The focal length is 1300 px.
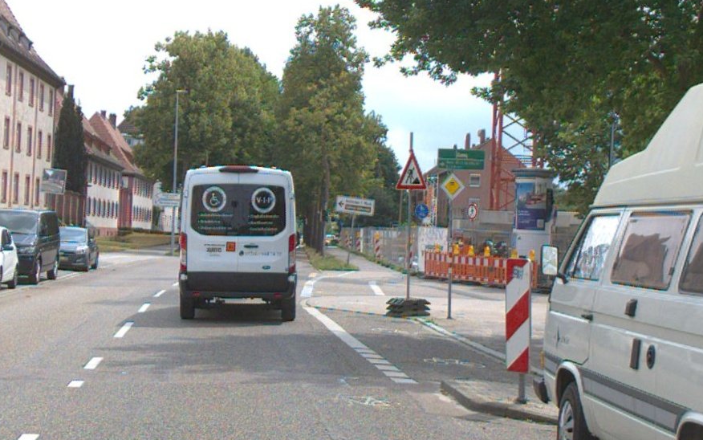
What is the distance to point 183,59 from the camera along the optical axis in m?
77.2

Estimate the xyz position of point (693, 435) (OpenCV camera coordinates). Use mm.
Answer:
(1743, 1052, 6777)

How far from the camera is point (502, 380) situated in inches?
556

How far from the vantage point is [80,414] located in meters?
10.6

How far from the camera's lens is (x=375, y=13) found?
2153 cm

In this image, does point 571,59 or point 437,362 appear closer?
point 437,362

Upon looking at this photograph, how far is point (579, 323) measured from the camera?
889 centimetres

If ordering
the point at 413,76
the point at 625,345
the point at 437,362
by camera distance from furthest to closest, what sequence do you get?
the point at 413,76, the point at 437,362, the point at 625,345

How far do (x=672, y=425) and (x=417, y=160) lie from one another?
19.6m

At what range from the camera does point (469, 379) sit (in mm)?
13553

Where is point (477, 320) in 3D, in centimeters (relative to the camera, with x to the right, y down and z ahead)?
(246, 188, 2563)

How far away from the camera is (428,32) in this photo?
19.5 metres

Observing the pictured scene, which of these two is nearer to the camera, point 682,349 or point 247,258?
point 682,349

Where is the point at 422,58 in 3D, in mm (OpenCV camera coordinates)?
(1155, -2527, 21405)

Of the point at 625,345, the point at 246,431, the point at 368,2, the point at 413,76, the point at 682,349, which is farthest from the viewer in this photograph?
the point at 413,76

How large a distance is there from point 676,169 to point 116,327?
13.6 metres

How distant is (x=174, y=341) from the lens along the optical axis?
17812mm

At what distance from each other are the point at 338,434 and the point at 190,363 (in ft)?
16.9

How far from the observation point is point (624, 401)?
7.87 meters

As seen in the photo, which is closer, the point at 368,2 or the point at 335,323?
the point at 368,2

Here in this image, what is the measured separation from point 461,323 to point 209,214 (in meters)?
5.82

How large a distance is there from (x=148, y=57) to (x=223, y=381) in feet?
216

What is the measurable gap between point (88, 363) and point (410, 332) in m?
8.08
